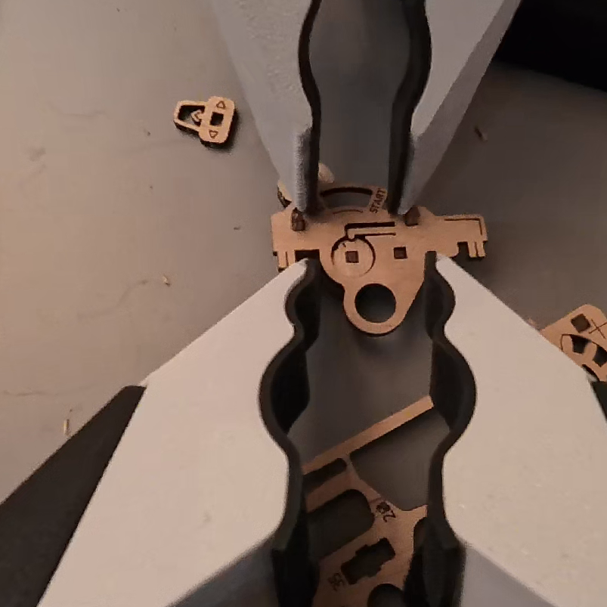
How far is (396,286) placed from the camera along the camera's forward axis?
0.151 m

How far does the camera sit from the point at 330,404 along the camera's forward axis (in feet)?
0.499

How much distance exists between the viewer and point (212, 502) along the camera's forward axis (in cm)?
7.7

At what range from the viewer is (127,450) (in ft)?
0.284

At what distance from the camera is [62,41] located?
0.187 m

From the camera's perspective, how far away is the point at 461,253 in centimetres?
16.1
